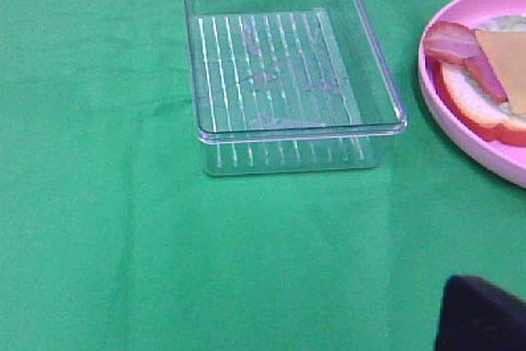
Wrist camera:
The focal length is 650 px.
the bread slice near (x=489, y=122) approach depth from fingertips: 13 inches
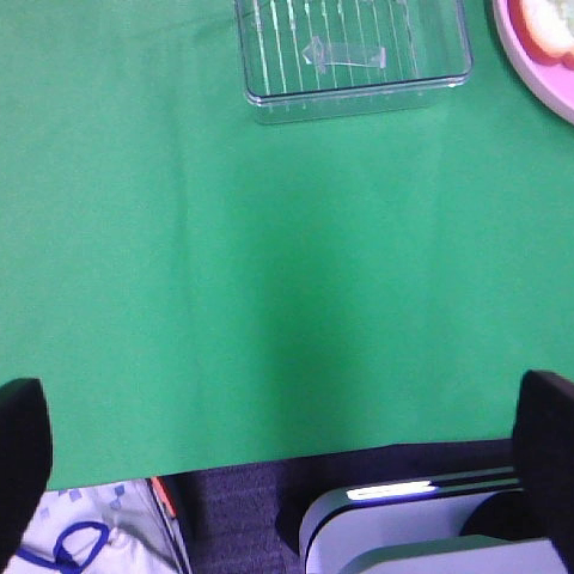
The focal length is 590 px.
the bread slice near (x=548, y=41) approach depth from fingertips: 12 inches
